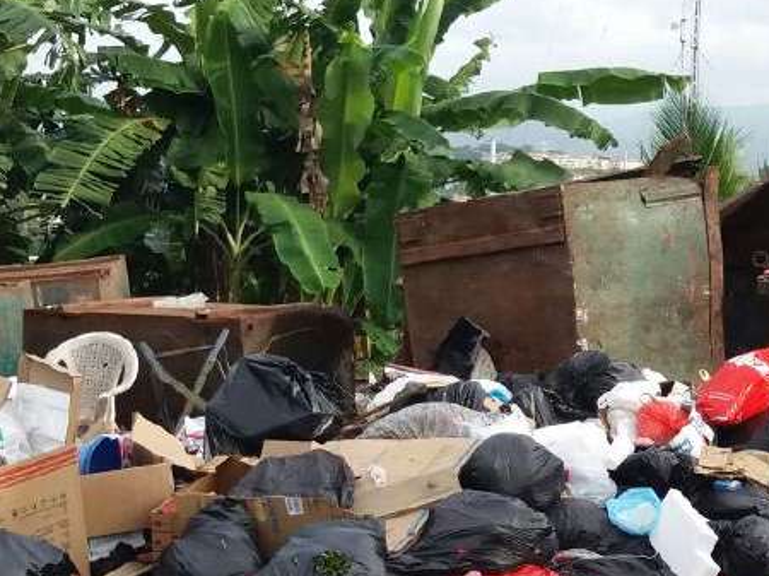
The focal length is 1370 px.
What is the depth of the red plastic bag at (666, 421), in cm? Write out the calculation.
Edges: (635, 421), (689, 421)
True span ≈ 25.1 cm
Span in pixels = 689 − 635 = 54 px
Distance from the camera = focal length × true span ÷ span in pixels = 1370 × 25.1 ÷ 54 = 636.8 cm
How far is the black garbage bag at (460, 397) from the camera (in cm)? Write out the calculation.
Edges: (430, 397), (489, 408)
True span ≈ 28.7 cm
Span in pixels = √((489 − 430)² + (408 − 397)²) = 60 px
Distance from the camera = focal length × true span ÷ span in pixels = 1370 × 28.7 ÷ 60 = 655.3 cm
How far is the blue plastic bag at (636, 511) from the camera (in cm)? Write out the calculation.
Edges: (605, 509), (660, 509)
True span ≈ 22.3 cm
Span in pixels = 660 − 605 = 55 px
Distance from the camera = focal length × true span ÷ span in pixels = 1370 × 22.3 ÷ 55 = 555.5 cm
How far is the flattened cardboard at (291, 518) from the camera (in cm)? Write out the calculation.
Edges: (261, 552), (347, 508)
True span ≈ 35.7 cm
Span in pixels = √((347 − 261)² + (552 − 508)²) = 97 px
Distance from the camera = focal length × true span ÷ span in pixels = 1370 × 35.7 ÷ 97 = 504.2 cm
